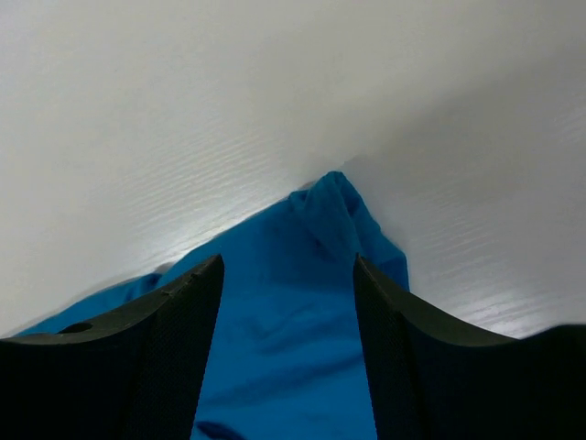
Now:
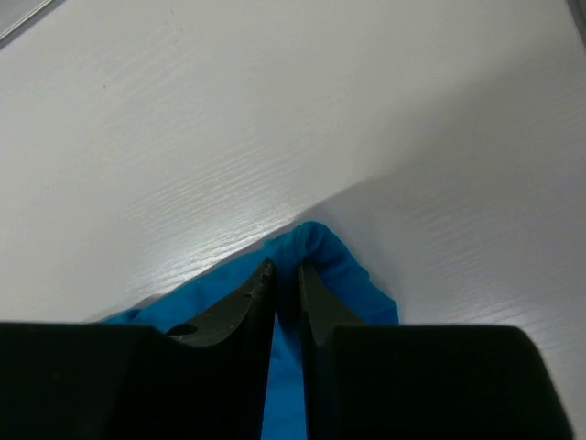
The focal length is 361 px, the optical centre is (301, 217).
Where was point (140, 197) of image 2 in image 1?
[176, 109]
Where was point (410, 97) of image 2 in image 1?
[456, 0]
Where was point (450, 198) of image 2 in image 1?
[492, 102]
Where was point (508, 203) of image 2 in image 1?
[549, 106]
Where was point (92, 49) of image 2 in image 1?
out of view
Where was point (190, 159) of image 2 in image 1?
[230, 69]
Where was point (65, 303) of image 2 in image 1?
[93, 224]
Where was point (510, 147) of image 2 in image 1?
[554, 48]
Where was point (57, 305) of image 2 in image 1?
[84, 226]
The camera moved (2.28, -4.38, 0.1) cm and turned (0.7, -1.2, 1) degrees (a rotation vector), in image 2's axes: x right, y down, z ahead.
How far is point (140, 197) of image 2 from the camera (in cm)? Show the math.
In image 1: (176, 109)
Lens distortion: small
Corrected for the turn = (176, 109) rotated by (-0.7, 1.2, -1) degrees = (183, 117)
Shift in y = 117 - 197 = -80 px
Pixels from centre = 117 - 217 = -100 px
Depth = (focal length * move down - pixels from centre * move ahead) / shift = (361 * (-4.38) - (-100) * 0.1) / (-80) = (-1581.18 - (-10)) / (-80) = -1571.18 / (-80) = 19.6 cm
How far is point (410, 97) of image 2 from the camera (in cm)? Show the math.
In image 1: (456, 0)
Lens distortion: small
Corrected for the turn = (456, 0) rotated by (-0.7, 1.2, -1) degrees = (460, 1)
Shift in y = 1 - 97 = -96 px
Pixels from centre = 1 - 217 = -216 px
Depth = (focal length * move down - pixels from centre * move ahead) / shift = (361 * (-4.38) - (-216) * 0.1) / (-96) = (-1581.18 - (-21.6)) / (-96) = -1559.58 / (-96) = 16.2 cm
